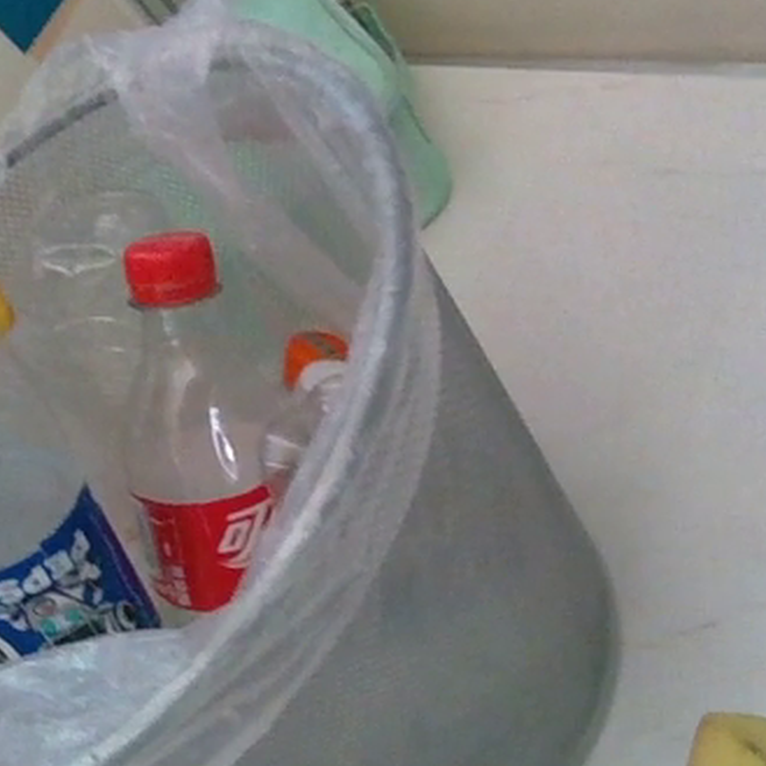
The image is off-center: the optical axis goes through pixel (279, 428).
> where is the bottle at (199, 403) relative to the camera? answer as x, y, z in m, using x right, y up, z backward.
(-0.027, 0.008, -0.308)
